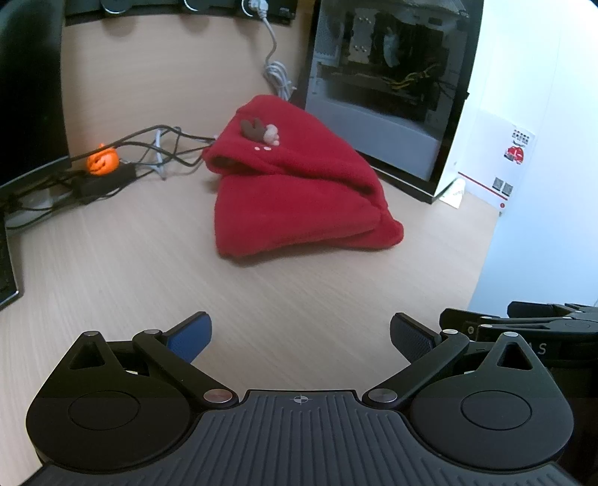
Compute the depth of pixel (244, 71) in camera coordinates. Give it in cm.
~51.2 centimetres.
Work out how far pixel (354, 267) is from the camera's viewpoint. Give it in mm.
~316 millimetres.
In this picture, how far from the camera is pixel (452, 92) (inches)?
~14.3 inches.
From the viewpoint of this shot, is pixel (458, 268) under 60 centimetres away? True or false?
True.
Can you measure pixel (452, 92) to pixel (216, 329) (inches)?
~18.8 inches.
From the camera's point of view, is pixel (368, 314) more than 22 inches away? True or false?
False.
